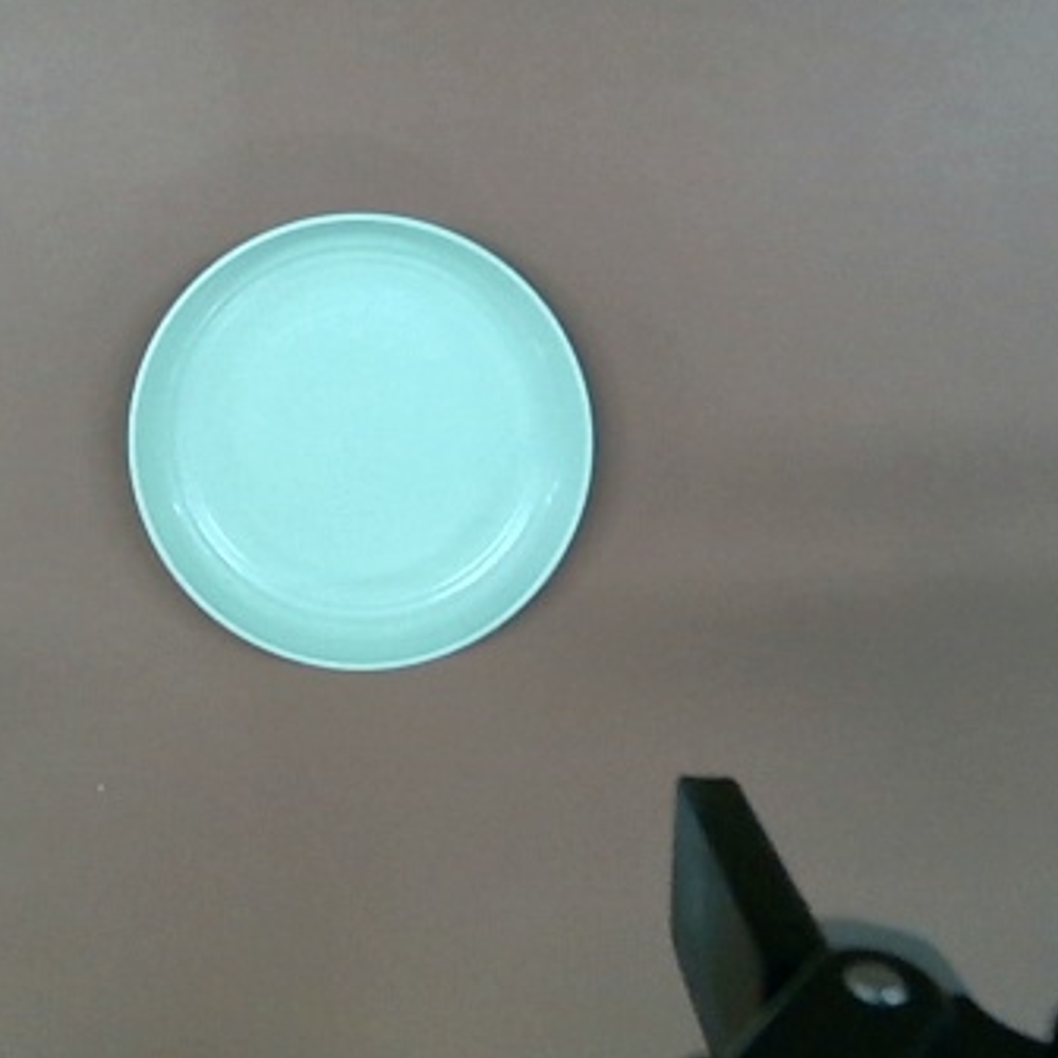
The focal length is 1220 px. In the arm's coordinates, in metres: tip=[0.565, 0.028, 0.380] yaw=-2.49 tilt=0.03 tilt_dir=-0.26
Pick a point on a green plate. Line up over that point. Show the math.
Green plate: pixel (360, 436)
Spot straight below the gripper: (390, 416)
Offset right in the image ≈ -0.013 m
Offset up in the image ≈ -0.009 m
Image right, in the arm's axes = (cos(yaw), sin(yaw)) = (cos(-2.49), sin(-2.49)) = (-0.795, -0.606)
Image up, in the arm's axes = (-sin(yaw), cos(yaw)) = (0.606, -0.795)
Move = offset right · image right + offset up · image up = -0.013 · (-0.795, -0.606) + (-0.009) · (0.606, -0.795) = (0.005, 0.015) m
Goal = tip + move = (0.565, 0.028) + (0.005, 0.015) = (0.570, 0.043) m
Distance to move = √(0.005² + 0.015²) = 0.016 m
Lined up already (within 0.02 m)? 0.016 < 0.02, so yes
